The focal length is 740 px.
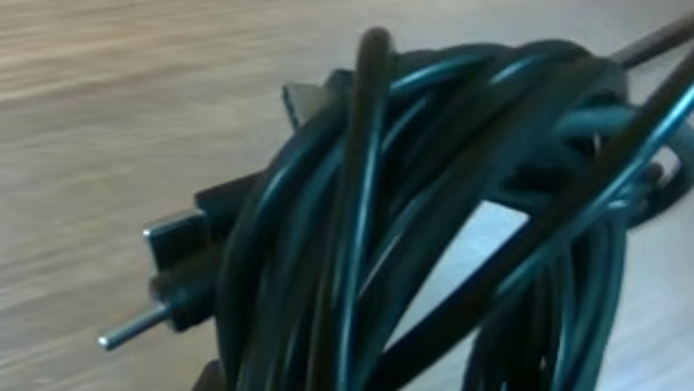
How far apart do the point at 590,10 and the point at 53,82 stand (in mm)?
248

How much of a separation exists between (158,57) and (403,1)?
0.359 ft

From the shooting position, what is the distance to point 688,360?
34.7 centimetres

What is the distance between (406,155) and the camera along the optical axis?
94mm

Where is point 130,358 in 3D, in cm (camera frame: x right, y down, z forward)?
(-7.0, 5.2, 23.8)

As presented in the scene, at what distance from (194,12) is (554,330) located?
0.613 feet

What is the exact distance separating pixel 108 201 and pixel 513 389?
0.517 feet

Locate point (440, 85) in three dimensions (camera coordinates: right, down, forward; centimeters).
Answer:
(1.2, -1.5, 9.8)

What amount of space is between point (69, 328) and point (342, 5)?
160mm

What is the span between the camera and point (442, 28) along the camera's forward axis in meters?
0.314

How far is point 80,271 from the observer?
0.769 feet

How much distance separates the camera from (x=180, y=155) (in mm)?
255

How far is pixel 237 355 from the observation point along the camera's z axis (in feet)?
0.282

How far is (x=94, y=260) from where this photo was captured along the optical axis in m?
0.237

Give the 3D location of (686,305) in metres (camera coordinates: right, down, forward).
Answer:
(0.152, 0.049, 0.351)

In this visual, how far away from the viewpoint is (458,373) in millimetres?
294

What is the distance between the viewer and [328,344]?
3.26 inches
